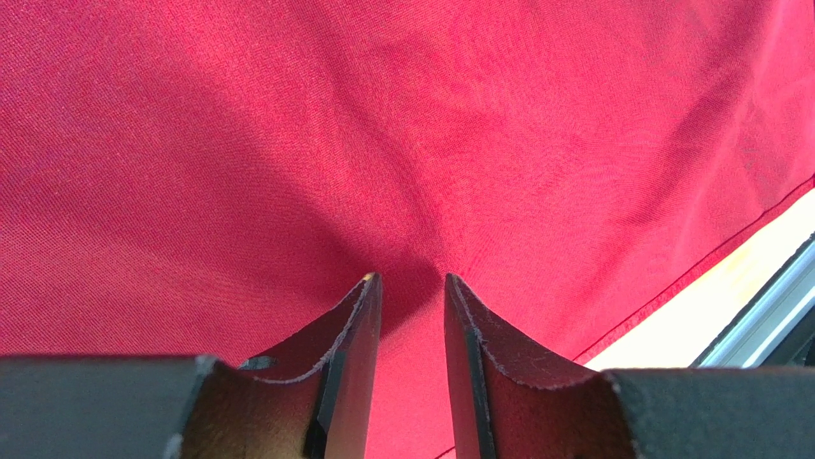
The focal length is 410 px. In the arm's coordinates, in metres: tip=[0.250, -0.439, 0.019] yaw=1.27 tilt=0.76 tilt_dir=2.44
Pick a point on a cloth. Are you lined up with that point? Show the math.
Cloth: at (264, 148)
Where the gripper would land if it went straight down: (403, 279)
Error right in the image: about -0.047 m
Error up in the image: about 0.048 m
Image right, in the arm's axes = (cos(yaw), sin(yaw)) = (cos(1.27), sin(1.27)) = (0.296, 0.955)
Image up, in the arm's axes = (-sin(yaw), cos(yaw)) = (-0.955, 0.296)
Move = error right * image right + error up * image up = -0.047 * (0.296, 0.955) + 0.048 * (-0.955, 0.296) = (-0.060, -0.031) m
Goal = tip + move = (0.250, -0.439) + (-0.060, -0.031) = (0.190, -0.470) m
Length of the move = sqrt((-0.060)^2 + (-0.031)^2) = 0.068 m
Lined up (within 0.02 m)? 0.068 >= 0.02, so no
